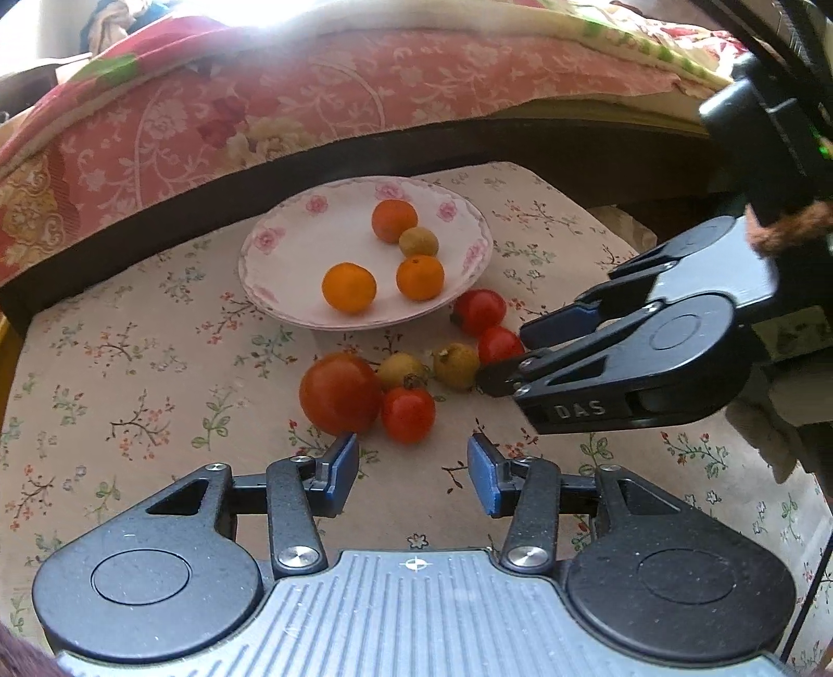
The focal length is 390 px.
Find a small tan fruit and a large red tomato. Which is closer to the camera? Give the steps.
Small tan fruit: at (417, 240), depth ≈ 27.1 cm
Large red tomato: at (339, 393), depth ≈ 18.5 cm
Compare the depths: 18.5 < 27.1
Closer to the camera: large red tomato
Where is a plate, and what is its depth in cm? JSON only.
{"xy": [319, 229], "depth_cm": 31.1}
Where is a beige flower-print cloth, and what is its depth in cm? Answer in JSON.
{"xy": [157, 374], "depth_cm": 22.8}
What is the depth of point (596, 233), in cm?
32.3
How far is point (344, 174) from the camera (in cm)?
35.9
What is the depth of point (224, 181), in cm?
30.8
